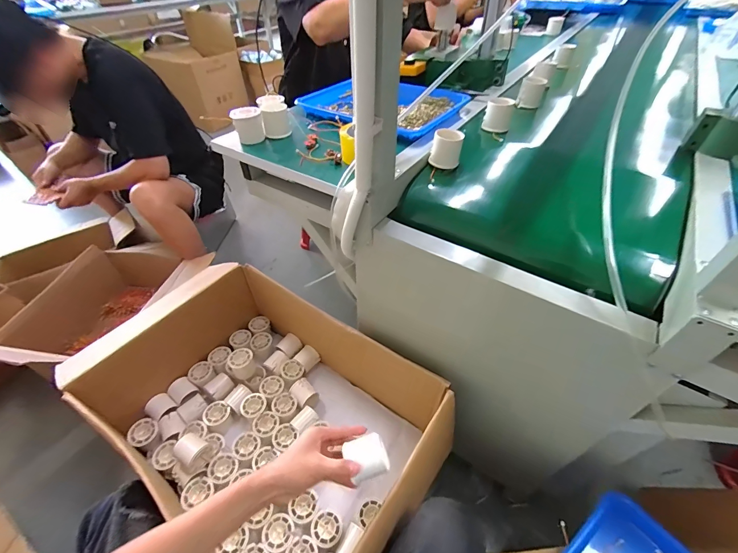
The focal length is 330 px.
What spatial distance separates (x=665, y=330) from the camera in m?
0.387

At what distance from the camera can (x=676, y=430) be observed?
1.409ft

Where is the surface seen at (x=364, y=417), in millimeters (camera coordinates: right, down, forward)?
(-12, 345, 809)

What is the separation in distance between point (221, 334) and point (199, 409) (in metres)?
0.182

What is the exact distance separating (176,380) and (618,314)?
0.880 metres

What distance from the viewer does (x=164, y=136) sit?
1.178 metres

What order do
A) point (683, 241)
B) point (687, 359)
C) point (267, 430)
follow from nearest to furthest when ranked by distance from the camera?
point (687, 359), point (683, 241), point (267, 430)

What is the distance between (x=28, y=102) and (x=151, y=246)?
1000 millimetres

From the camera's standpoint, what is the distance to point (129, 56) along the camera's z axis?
102.3cm

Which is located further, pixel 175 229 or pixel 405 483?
pixel 175 229

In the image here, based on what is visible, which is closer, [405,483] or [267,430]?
[405,483]

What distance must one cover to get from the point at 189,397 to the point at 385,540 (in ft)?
1.749

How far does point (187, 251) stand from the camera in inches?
48.60

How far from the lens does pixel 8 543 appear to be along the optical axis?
631 millimetres

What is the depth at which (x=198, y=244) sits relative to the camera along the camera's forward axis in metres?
1.232

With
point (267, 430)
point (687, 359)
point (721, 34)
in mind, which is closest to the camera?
point (687, 359)

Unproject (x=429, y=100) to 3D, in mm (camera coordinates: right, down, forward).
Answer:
(143, -417, 788)

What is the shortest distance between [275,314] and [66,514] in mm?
781

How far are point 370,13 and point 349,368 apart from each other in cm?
62.6

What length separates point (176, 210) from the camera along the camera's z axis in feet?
3.563

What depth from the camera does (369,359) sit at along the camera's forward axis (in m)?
0.689

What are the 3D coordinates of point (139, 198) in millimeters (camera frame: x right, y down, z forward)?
(-704, -238, 1016)

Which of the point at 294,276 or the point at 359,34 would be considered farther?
the point at 294,276
